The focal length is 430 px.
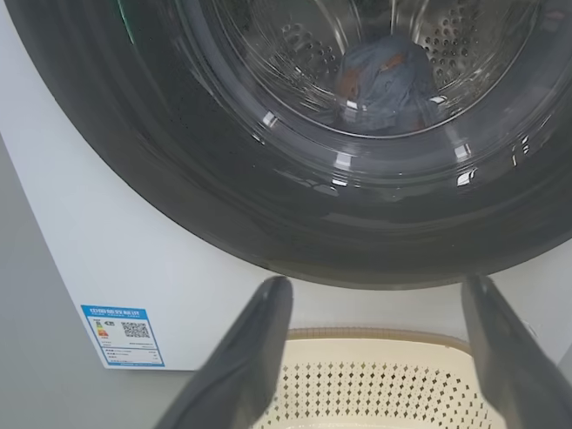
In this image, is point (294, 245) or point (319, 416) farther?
point (319, 416)

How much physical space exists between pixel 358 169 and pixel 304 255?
9.2cm

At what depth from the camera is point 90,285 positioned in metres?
0.48

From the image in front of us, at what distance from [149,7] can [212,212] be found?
152 mm

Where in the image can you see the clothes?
(385, 83)

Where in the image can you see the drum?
(457,36)

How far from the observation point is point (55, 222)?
42.9cm

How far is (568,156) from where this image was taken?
286mm

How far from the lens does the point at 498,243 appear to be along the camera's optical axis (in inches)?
12.92

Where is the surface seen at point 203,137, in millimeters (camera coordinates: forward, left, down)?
(341, 60, -58)

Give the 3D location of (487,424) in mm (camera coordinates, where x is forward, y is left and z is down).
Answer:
(395, -200, 214)

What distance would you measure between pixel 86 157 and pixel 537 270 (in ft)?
1.41

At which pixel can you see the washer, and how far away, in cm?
[84, 237], 43.6 cm

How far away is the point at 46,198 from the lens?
413 millimetres

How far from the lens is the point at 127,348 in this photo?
1.764ft

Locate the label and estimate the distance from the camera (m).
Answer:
(123,335), 0.524 m

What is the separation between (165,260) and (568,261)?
0.41 m

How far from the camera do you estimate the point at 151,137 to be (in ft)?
1.09

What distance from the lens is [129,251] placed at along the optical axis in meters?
0.44

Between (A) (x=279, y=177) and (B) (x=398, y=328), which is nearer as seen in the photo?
(A) (x=279, y=177)
